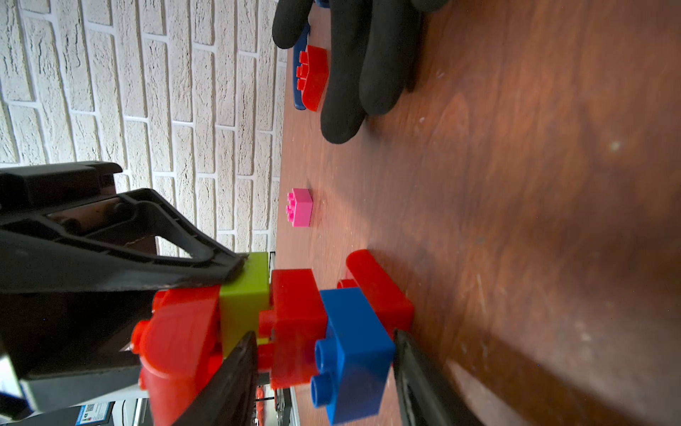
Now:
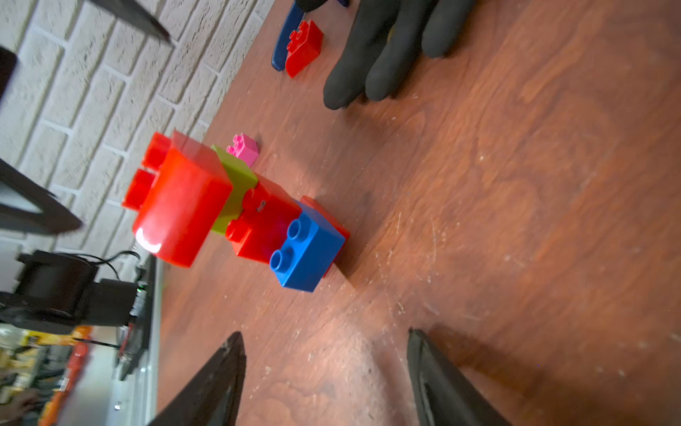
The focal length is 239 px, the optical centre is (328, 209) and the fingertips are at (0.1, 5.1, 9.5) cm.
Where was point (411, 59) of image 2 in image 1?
[414, 27]
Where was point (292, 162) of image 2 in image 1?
[338, 206]
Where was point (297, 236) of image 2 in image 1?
[323, 368]
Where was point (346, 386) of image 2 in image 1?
out of view
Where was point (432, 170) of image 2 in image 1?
[509, 194]
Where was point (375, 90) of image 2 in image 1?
[374, 105]
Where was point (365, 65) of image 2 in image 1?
[355, 76]
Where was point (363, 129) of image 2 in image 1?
[391, 147]
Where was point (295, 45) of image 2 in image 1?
[302, 81]
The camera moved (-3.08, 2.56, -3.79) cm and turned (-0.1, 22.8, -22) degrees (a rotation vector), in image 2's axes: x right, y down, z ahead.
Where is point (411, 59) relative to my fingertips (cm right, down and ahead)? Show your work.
Match in image 1: (414, 27)
Lens distortion: small, but non-square pixels can throw off triangulation
Depth ≈ 13.8 cm
Right of the camera ≈ 4.8 cm
Down from the camera ≈ -8.1 cm
From the fingertips = (right, down, depth) - fingertips = (4.8, -8.1, 13.8) - (0.1, 5.1, 9.5) = (4.7, -13.2, 4.3) cm
Between the fingers? no
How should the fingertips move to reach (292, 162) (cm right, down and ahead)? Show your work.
Match in image 1: (338, 206)
Lens distortion: small
With the camera's turn undone = (338, 206) rotated by (0.1, -22.8, 22) degrees = (242, 191)
Disparity in x = 242 - 292 = -50 px
Pixels from centre = 242 - 328 = -86 px
Depth = (focal length * move right - pixels from centre * move ahead) / disparity = (239 * (-3.08) - (-86) * (-3.79)) / (-50) = (-736.12 - 325.94) / (-50) = -1062.06 / (-50) = 21.2 cm
Right of the camera ≈ -3.2 cm
Down from the camera ≈ -3.8 cm
From the fingertips = (right, down, depth) - fingertips = (-3.2, -3.8, 21.2) - (0.1, 5.1, 9.5) = (-3.3, -8.9, 11.7) cm
Between the fingers? no
